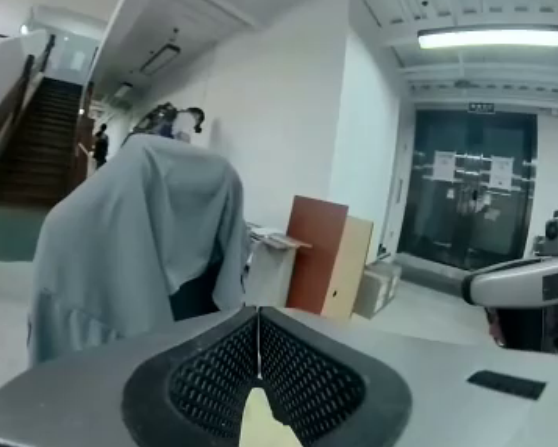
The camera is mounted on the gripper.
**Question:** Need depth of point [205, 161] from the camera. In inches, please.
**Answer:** 20.2 inches

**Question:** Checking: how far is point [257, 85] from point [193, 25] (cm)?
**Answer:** 135.3 centimetres

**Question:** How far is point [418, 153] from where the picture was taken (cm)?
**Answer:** 349.2 centimetres

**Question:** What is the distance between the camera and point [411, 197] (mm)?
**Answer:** 3620 millimetres

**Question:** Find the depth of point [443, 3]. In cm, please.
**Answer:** 133.9 centimetres

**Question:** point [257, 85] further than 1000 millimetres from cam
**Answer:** yes

